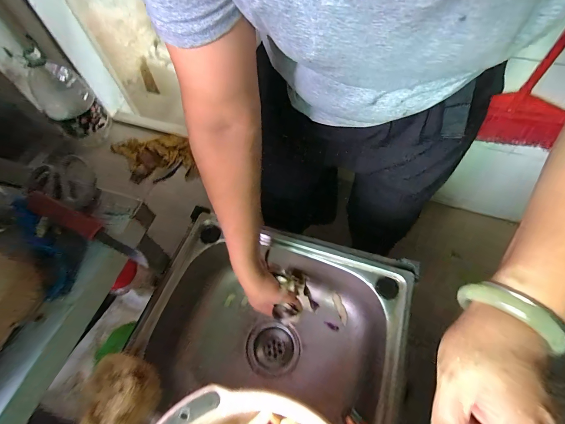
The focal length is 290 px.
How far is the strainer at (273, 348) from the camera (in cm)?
60.6
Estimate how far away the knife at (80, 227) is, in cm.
37.9
